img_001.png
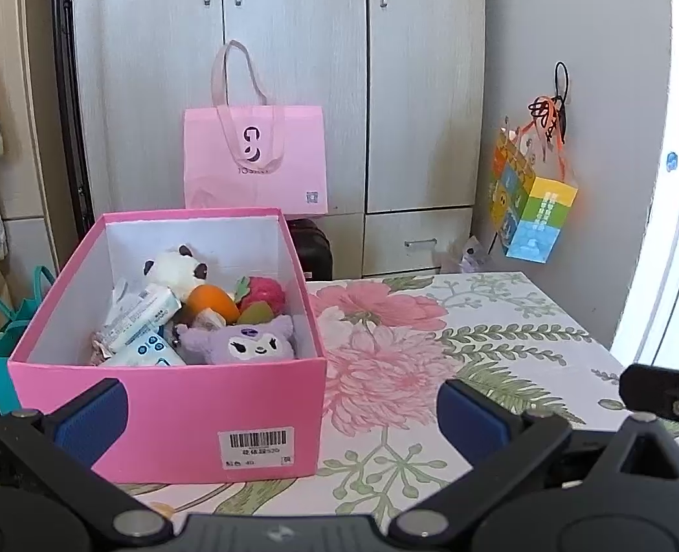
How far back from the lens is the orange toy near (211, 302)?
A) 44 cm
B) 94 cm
A) 44 cm
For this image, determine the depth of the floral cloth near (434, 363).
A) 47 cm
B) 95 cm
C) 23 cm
A) 47 cm
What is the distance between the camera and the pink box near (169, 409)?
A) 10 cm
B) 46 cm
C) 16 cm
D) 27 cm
D) 27 cm
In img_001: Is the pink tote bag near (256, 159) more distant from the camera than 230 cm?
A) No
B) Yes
A) No
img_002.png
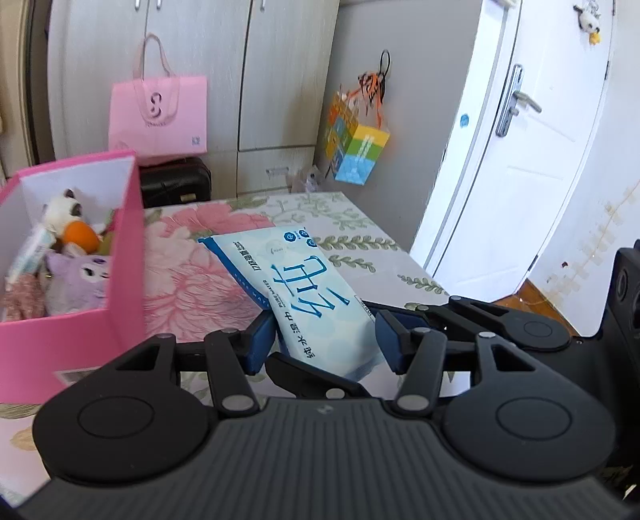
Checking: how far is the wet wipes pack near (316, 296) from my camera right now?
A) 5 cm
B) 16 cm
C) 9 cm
B) 16 cm
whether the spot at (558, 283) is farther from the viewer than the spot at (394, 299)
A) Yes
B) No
A) Yes
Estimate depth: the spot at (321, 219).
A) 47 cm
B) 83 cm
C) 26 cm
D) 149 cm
A) 47 cm
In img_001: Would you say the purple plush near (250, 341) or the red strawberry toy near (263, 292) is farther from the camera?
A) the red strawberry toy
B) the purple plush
A) the red strawberry toy
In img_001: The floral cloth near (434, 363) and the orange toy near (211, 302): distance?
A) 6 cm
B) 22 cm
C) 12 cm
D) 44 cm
B) 22 cm
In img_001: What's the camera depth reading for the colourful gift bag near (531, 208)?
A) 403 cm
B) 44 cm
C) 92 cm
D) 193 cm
C) 92 cm
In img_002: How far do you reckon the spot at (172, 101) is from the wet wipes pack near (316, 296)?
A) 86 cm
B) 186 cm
A) 86 cm
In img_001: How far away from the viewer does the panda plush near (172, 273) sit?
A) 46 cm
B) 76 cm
A) 46 cm
